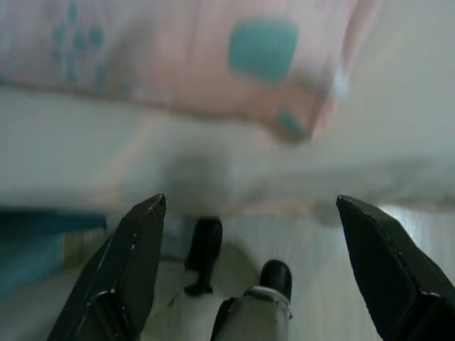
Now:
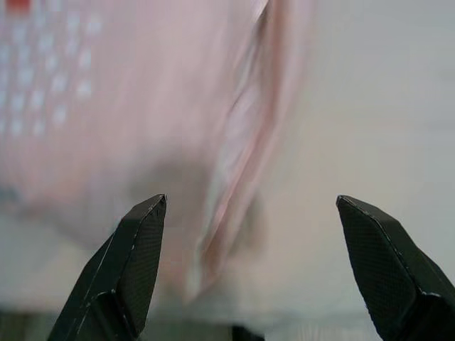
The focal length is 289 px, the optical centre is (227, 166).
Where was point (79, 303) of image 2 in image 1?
on the gripper
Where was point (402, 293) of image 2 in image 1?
on the gripper
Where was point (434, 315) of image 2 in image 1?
on the gripper
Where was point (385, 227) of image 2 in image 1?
on the gripper
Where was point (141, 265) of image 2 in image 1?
on the gripper
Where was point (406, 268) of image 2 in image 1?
on the gripper
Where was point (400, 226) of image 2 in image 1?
on the gripper
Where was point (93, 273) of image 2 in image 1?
on the gripper
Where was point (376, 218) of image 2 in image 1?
on the gripper
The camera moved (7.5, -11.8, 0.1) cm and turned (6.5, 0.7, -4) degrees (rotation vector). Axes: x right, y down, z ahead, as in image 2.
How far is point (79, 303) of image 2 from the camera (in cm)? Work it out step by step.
In image 1: it moves with the camera, so can't triangulate
Depth by eye ≈ 6.4 cm
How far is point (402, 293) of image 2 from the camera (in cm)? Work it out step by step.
In image 1: it moves with the camera, so can't triangulate
Depth by eye ≈ 7.1 cm
